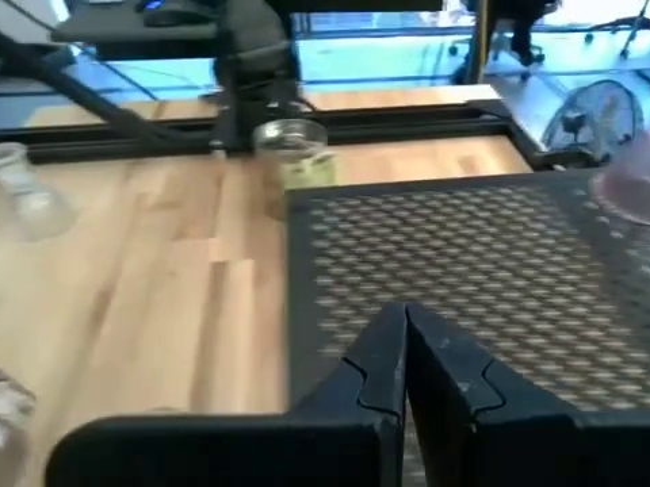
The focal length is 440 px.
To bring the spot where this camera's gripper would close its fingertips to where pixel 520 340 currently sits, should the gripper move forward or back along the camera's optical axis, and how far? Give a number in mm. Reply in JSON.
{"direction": "forward", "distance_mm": 107}

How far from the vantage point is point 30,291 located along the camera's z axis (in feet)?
1.502

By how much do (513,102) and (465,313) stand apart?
2.826 metres

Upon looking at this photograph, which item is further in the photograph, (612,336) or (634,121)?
(634,121)

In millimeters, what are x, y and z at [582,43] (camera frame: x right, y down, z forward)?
(1992, -1547, 3175)

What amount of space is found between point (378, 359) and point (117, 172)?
2.050ft

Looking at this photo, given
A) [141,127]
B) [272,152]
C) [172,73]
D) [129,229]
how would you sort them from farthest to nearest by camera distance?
[172,73] → [141,127] → [129,229] → [272,152]

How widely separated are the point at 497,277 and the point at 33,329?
407 millimetres

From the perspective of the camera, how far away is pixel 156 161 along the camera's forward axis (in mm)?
633

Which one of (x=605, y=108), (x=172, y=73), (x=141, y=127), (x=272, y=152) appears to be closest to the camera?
(x=272, y=152)

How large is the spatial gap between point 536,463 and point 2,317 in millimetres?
509

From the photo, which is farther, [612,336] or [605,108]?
[605,108]

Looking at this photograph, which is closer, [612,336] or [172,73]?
[612,336]

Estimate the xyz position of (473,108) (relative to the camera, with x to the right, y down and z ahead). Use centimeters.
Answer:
(23.4, -21.2, 66.9)

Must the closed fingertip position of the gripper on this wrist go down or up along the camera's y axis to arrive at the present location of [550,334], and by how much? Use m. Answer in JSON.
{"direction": "down", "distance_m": 0.028}

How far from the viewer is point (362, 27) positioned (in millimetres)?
3509

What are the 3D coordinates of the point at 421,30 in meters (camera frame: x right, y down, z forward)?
(0.772, -1.692, 3.400)

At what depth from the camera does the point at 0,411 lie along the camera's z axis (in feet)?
1.130

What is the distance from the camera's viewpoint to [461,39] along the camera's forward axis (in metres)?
3.256

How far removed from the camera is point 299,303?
0.801 ft

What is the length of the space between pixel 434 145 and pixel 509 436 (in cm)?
62.0

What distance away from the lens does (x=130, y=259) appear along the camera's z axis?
48.5 cm

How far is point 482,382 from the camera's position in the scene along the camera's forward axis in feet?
0.207

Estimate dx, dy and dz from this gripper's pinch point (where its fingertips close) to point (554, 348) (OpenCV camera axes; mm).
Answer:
(94, 34, 101)

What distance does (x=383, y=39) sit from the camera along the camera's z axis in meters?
3.548

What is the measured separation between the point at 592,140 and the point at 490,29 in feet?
4.684

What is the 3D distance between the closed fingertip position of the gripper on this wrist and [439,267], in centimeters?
15.8
